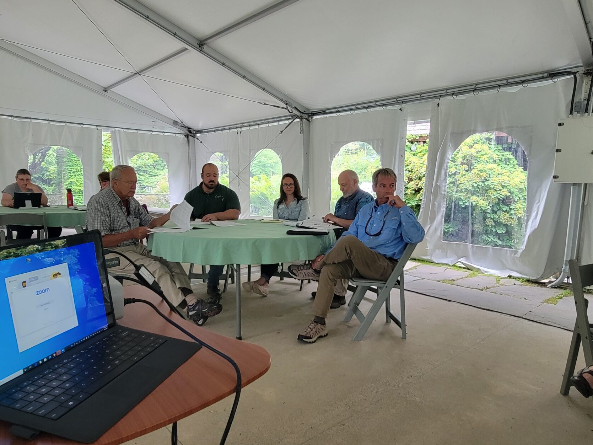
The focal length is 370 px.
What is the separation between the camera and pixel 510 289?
3844 mm

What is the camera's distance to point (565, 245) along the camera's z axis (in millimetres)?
3826

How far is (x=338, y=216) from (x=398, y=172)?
1.99 meters

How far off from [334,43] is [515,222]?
3014mm

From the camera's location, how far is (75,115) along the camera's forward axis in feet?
24.9

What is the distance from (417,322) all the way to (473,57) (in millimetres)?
2912

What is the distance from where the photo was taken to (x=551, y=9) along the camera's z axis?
3.00 m

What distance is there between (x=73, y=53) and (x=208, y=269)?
16.4 ft

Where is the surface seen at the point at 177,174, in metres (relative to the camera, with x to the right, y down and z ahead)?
(-2.86, -1.16, 9.13)

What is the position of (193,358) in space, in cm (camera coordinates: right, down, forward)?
(-21, 28, 78)

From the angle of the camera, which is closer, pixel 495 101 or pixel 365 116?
pixel 495 101

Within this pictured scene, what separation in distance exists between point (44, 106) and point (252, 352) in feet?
27.1

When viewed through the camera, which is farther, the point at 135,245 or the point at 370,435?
the point at 135,245

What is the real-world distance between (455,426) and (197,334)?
1402mm

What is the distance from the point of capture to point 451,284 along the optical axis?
4046 mm

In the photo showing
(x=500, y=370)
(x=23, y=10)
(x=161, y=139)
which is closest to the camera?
(x=500, y=370)

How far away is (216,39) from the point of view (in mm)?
4886

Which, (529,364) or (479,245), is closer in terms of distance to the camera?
(529,364)

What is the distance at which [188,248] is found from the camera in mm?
2397

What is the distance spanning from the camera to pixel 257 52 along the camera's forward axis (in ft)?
16.2

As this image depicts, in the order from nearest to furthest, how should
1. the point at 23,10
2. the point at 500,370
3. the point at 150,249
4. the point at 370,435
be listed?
the point at 370,435
the point at 500,370
the point at 150,249
the point at 23,10

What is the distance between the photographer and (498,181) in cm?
432

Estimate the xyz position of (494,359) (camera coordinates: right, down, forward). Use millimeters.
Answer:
(1267, 876, 2264)
